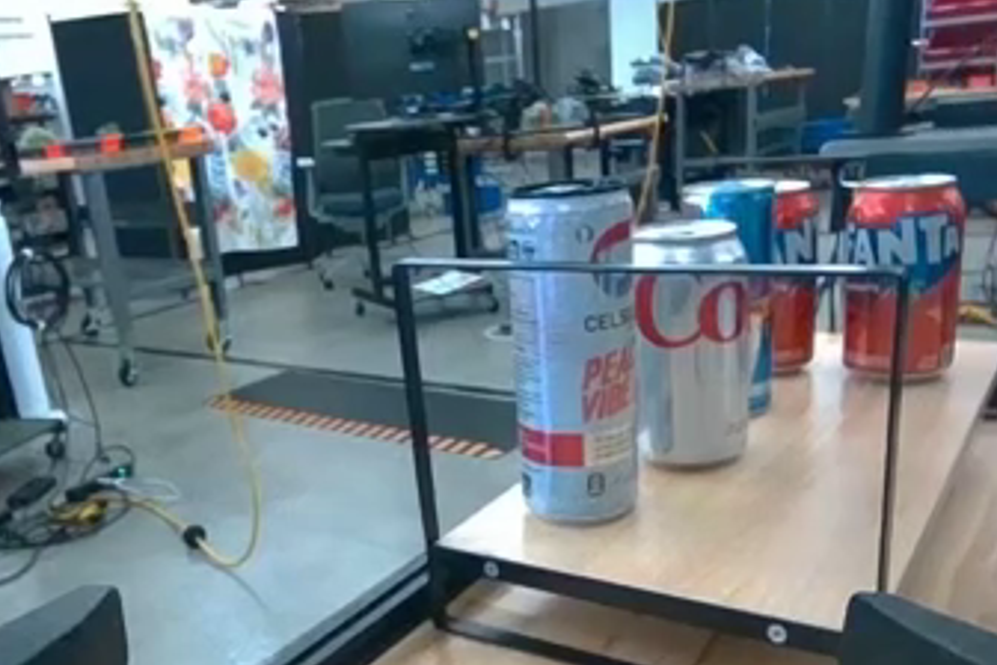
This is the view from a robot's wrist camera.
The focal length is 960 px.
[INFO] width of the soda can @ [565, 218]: 5.4 cm.
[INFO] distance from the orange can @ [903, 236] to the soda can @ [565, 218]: 28.4 cm.
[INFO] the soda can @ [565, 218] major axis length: 15.5 cm.
